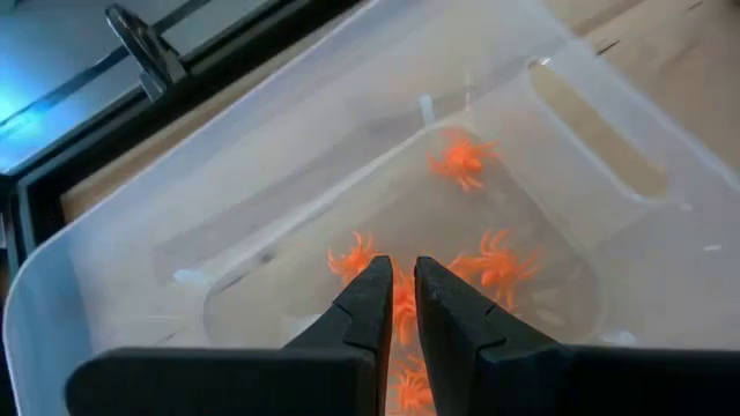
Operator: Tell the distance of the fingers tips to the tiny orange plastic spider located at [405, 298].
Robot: 6.8 centimetres
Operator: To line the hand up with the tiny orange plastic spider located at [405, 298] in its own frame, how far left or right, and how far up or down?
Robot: 0.5 centimetres to the right / 4.2 centimetres down
